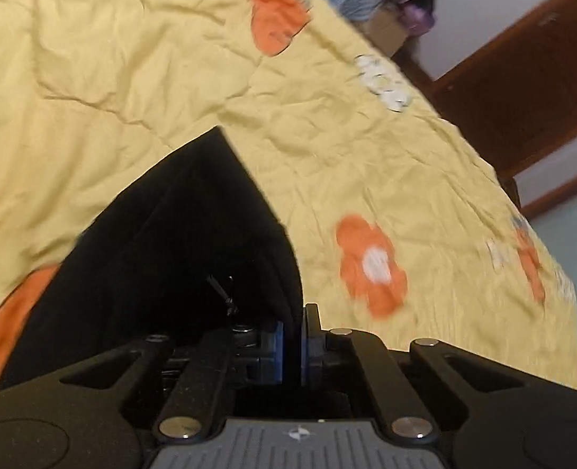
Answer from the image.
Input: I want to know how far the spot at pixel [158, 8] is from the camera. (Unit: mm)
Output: 306 millimetres
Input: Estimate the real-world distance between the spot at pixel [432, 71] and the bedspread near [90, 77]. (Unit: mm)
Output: 2369 millimetres
